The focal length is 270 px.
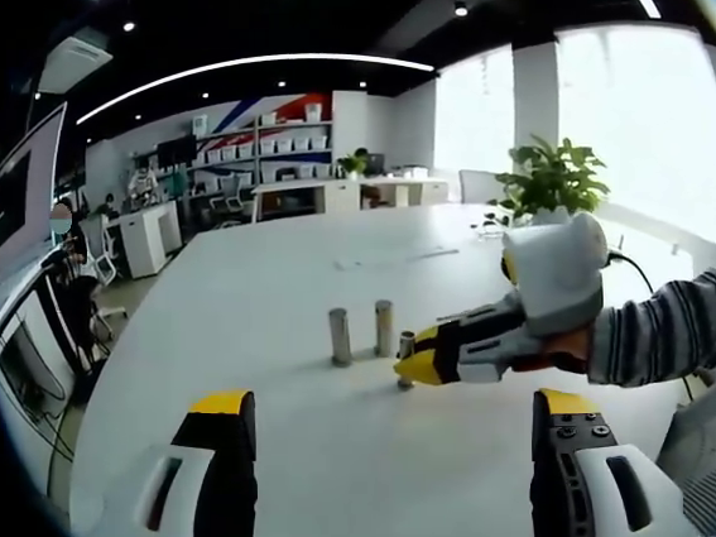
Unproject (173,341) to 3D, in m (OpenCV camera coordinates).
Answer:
(-0.274, 0.102, 0.314)

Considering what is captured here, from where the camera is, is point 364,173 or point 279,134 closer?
point 364,173

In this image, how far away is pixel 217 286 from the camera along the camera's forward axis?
0.483 metres

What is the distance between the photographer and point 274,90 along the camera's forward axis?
444.0 cm

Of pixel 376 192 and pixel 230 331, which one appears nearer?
pixel 230 331

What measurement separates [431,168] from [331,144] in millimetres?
2026

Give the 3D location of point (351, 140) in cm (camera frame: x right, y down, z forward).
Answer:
(-17.8, -259.3, 503.0)

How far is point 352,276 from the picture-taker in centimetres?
50.7

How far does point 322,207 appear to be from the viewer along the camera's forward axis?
3021 mm

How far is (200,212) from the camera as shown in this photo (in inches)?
174.59

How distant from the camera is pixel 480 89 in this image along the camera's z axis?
9.303ft

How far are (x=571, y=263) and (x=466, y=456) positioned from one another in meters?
0.168

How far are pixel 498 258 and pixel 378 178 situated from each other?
2.998 meters

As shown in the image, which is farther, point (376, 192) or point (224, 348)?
point (376, 192)

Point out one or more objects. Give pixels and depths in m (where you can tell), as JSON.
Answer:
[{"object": "curved white ceiling light strip", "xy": [256, 60]}, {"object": "leafy green potted plant", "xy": [549, 182], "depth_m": 0.640}]

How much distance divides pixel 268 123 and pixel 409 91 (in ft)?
9.353

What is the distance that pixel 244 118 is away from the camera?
4.506 m

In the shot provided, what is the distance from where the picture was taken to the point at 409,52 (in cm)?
333.8
